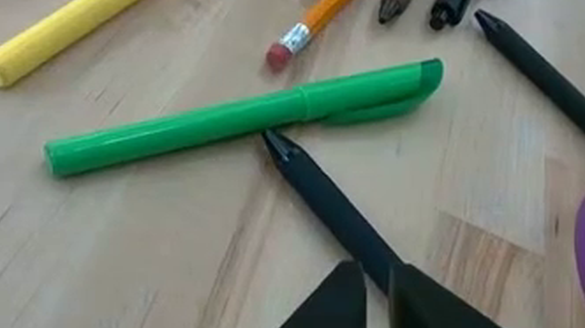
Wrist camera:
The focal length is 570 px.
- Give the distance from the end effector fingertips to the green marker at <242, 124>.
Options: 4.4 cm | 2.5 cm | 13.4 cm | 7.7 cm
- 7.7 cm
